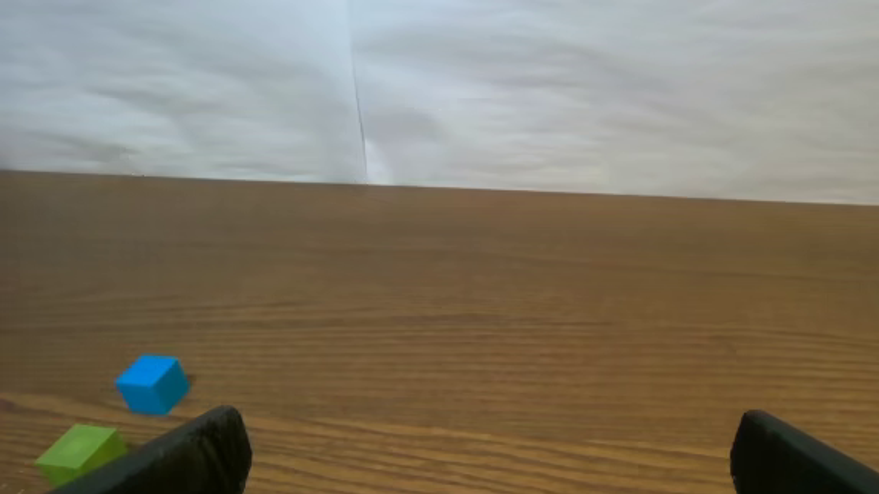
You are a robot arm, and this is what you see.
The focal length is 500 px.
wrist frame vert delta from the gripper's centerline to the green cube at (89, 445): Down: 5.3 inches.
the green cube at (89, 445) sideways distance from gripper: Left: 8.7 inches.
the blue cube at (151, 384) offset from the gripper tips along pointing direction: 6.7 inches.
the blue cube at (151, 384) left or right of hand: Left.
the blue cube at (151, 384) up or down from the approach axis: Down.
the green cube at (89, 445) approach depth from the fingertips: 4.7 inches.
